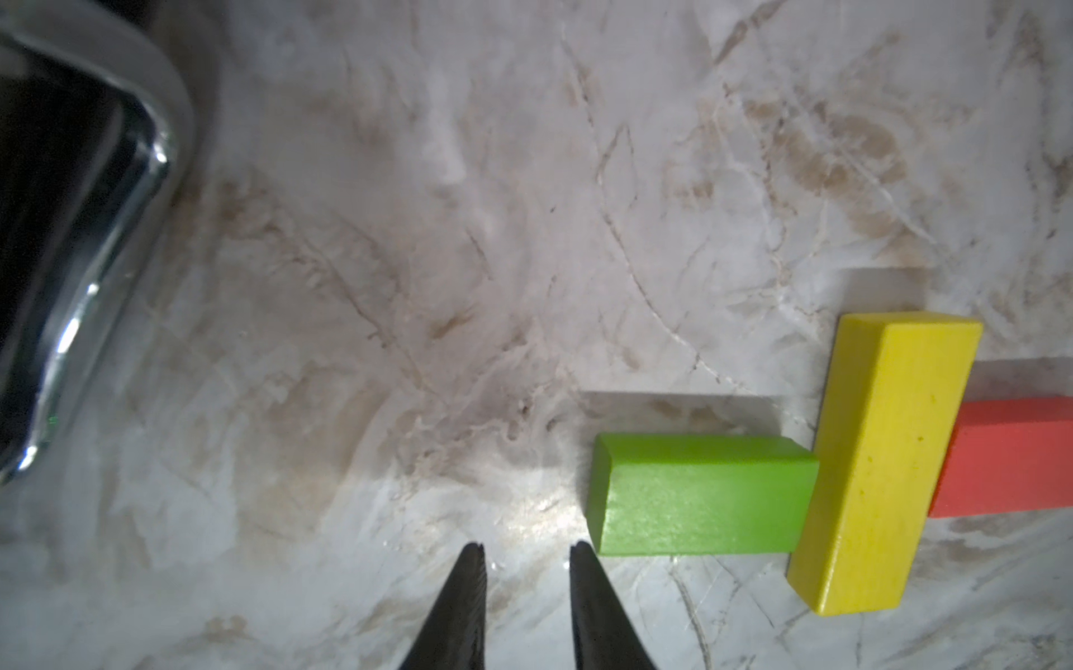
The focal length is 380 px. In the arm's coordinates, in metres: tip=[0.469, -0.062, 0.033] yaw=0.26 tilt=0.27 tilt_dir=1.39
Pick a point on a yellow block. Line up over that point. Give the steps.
Yellow block: at (882, 419)
Spot straight below the gripper: (522, 510)
Offset right in the picture ≈ 0.097 m
Offset up in the picture ≈ 0.029 m
Picture right, in the arm's axes = (cos(yaw), sin(yaw)) = (cos(0.26), sin(0.26)) = (0.966, 0.257)
Picture up, in the arm's axes = (-sin(yaw), cos(yaw)) = (-0.257, 0.966)
Move = offset right × picture right + offset up × picture up = 0.097 × (0.966, 0.257) + 0.029 × (-0.257, 0.966) = (0.086, 0.053) m
Target = tip + move = (0.469, -0.062) + (0.086, 0.053) = (0.555, -0.009) m
Length of the move = √(0.086² + 0.053²) = 0.101 m
Lined up to begin with (within 0.02 m)? 0.101 ≥ 0.02, so no
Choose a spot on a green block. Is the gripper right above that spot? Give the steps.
Green block: at (703, 493)
Spot straight below the gripper: (522, 510)
Offset right in the picture ≈ 0.047 m
Offset up in the picture ≈ 0.011 m
Picture right, in the arm's axes = (cos(yaw), sin(yaw)) = (cos(0.26), sin(0.26)) = (0.966, 0.257)
Picture up, in the arm's axes = (-sin(yaw), cos(yaw)) = (-0.257, 0.966)
Move = offset right × picture right + offset up × picture up = 0.047 × (0.966, 0.257) + 0.011 × (-0.257, 0.966) = (0.043, 0.023) m
Target = tip + move = (0.469, -0.062) + (0.043, 0.023) = (0.512, -0.039) m
Length of the move = √(0.043² + 0.023²) = 0.049 m
Lined up (within 0.02 m)? 0.049 ≥ 0.02, so no
